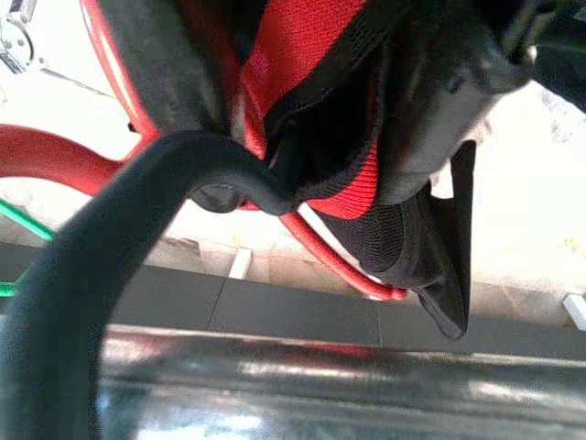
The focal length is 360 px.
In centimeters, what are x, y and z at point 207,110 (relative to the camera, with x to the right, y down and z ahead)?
(-1.5, -2.0, 6.3)

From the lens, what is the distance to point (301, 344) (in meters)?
0.084

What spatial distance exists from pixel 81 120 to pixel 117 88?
1.020 metres

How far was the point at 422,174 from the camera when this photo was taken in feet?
0.249

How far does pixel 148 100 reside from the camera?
0.062 m

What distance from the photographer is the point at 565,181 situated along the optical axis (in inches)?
33.54

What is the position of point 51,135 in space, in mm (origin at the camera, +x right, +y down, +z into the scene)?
(-42, -15, 63)

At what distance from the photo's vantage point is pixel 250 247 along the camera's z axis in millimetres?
1103

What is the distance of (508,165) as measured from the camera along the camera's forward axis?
837 mm

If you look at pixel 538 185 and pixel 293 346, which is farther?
pixel 538 185

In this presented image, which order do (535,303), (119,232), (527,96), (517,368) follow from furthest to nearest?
(535,303) → (527,96) → (517,368) → (119,232)

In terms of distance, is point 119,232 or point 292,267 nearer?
point 119,232

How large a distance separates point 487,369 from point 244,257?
1.043m

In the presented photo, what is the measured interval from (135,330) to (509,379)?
79mm

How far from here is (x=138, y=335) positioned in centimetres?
7.9

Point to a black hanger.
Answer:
[138, 211]

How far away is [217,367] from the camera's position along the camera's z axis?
7.3 cm

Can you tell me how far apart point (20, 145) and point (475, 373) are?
9.0 centimetres
